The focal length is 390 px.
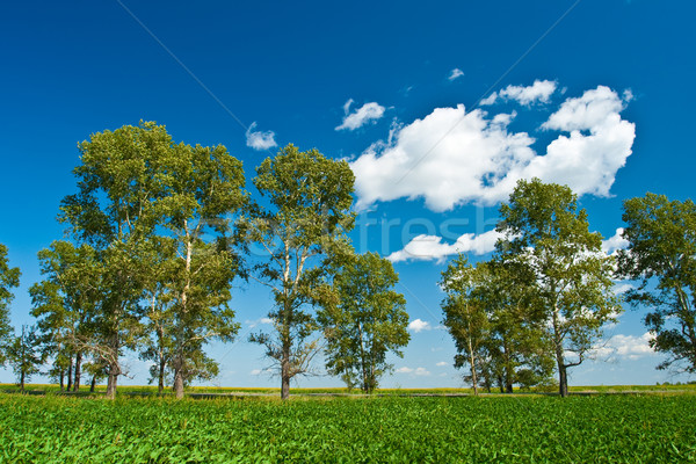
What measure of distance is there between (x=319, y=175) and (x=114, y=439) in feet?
80.7

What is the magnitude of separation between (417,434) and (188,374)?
23.9 meters

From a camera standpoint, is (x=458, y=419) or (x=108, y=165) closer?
(x=458, y=419)

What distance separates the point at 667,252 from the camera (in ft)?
102

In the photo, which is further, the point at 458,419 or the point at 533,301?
the point at 533,301

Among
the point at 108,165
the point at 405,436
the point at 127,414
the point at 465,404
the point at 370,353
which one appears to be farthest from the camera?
the point at 370,353

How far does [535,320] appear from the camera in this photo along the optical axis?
3155cm

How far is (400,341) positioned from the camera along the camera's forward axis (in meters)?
44.0

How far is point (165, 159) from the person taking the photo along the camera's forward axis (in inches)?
1158

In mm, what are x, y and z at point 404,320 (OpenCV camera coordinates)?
(6680, 10537, 45969)

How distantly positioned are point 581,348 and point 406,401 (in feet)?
55.7

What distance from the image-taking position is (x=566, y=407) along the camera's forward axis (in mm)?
18234

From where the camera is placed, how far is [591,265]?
99.4ft

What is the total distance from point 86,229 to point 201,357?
13972 millimetres

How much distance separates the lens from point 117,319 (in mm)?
28125

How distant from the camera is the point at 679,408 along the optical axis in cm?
1681

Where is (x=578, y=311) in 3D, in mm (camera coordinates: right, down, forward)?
(17778, 6135, 29891)

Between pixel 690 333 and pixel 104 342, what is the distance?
4455 centimetres

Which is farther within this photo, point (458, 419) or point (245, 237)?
point (245, 237)

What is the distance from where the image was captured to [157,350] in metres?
32.8

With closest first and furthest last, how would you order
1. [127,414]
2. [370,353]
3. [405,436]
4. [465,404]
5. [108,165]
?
[405,436], [127,414], [465,404], [108,165], [370,353]

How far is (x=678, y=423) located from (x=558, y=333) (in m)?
18.2

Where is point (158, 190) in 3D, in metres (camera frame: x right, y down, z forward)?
(-14.89, -3.23, 30.39)
